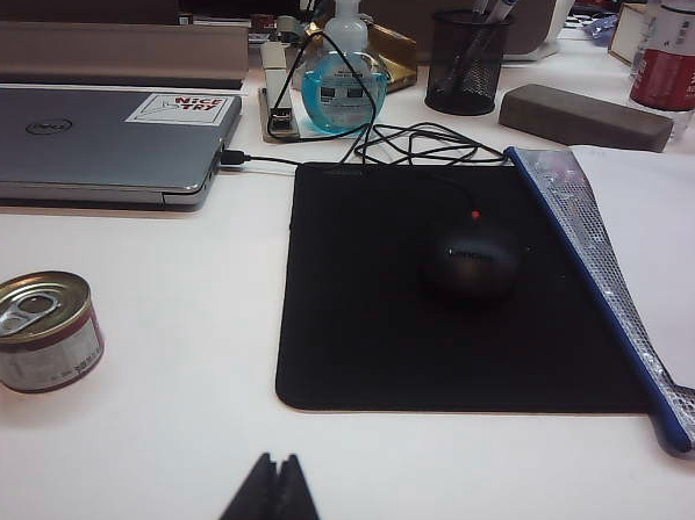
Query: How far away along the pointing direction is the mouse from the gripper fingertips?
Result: 22.2 cm
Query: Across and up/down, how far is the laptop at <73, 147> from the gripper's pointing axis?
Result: 22.0 cm left, 6.7 cm down
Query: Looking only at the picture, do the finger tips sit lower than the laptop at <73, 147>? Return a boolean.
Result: true
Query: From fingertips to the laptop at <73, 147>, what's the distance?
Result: 44.5 cm
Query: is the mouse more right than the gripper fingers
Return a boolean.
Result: true
